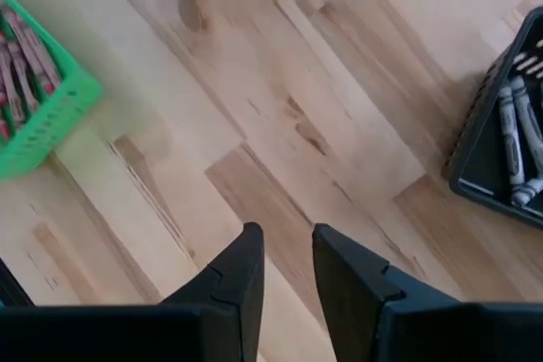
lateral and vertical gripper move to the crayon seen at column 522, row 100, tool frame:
Right: 17 cm, up: 3 cm.
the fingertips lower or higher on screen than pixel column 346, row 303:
Higher.
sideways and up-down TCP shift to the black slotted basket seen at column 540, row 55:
Right: 16 cm, up: 6 cm.
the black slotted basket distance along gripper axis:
12 cm.
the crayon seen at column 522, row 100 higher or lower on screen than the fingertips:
Higher.
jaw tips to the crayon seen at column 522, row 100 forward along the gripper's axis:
13 cm.
